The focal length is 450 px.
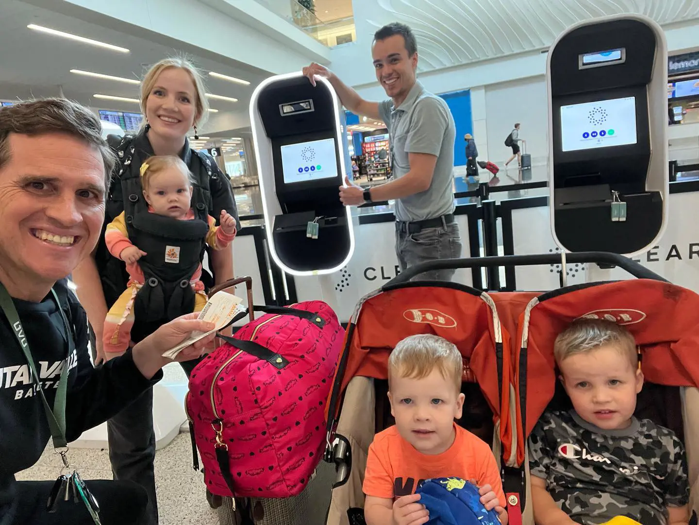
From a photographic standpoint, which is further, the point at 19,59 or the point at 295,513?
the point at 19,59

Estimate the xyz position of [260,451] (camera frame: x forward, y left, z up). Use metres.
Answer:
(1.30, 0.26, -0.55)

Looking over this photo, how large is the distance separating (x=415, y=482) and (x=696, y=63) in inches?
539

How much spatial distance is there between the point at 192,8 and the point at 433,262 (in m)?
7.81

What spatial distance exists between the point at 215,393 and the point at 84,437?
1.81 meters

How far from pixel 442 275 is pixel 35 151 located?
1.78 m

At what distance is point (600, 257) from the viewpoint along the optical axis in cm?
141

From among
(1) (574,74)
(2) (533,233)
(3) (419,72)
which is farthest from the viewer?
(3) (419,72)

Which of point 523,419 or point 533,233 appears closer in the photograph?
point 523,419

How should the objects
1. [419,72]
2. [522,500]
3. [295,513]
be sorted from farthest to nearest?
[419,72] → [295,513] → [522,500]

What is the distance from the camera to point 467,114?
1355 cm

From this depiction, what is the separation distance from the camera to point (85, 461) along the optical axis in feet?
8.00

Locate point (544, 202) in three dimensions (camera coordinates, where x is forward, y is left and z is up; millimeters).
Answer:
(2984, -1308, 398)

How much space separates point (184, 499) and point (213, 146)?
1848cm

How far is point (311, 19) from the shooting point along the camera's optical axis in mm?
12008

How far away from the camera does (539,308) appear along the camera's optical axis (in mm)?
1344

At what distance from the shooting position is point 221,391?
1.31 meters

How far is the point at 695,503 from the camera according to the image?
1.13 m

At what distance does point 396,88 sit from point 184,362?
1614 millimetres

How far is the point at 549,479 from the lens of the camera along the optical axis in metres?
1.32

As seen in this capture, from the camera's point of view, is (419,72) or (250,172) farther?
(250,172)

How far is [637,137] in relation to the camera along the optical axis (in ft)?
7.47

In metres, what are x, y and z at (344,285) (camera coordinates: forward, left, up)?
(3.56, 0.04, -0.18)
